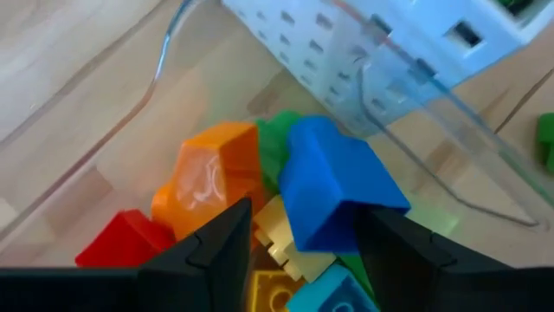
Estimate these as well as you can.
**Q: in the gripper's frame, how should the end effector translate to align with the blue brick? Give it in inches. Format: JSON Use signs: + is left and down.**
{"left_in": -0.3, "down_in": -0.5}

